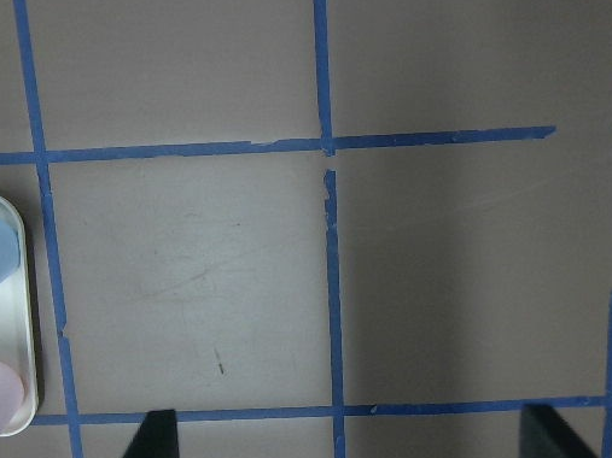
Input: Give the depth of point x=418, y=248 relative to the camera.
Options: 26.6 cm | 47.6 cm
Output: 47.6 cm
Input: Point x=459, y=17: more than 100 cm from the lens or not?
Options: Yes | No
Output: No
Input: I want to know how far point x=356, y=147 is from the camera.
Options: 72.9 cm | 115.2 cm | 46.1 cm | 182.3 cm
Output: 46.1 cm
